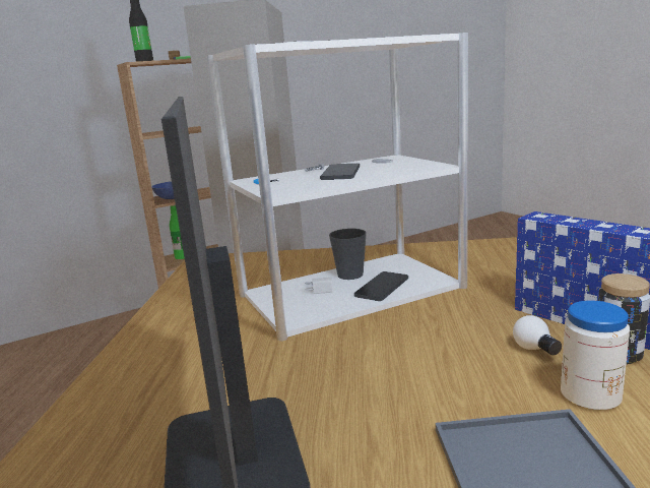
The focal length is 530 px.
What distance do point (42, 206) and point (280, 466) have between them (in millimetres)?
2412

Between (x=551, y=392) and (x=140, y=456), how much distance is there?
0.585 m

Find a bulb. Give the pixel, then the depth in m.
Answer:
[535,336], 0.861 m

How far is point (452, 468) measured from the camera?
63.8 cm

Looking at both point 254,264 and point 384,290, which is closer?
point 384,290

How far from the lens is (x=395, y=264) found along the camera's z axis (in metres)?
1.299

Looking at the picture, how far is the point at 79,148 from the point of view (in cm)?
264.2

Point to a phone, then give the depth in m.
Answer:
[340,171], 1.097 m

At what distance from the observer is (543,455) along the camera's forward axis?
0.651m

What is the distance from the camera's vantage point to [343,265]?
1217 millimetres

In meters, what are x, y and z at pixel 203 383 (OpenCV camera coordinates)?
(-0.199, 0.229, 0.874)

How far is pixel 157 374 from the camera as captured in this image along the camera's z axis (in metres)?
0.913

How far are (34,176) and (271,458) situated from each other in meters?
2.393

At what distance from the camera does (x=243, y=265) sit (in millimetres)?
1191

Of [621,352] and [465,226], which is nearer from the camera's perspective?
[621,352]

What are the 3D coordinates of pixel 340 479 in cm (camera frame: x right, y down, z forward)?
(1.9, 28.5, 64.4)

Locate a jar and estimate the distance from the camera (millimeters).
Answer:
[594,355], 702 millimeters

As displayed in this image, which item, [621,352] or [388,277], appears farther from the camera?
[388,277]

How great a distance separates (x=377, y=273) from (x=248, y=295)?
0.304 metres

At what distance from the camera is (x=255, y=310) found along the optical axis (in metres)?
1.135
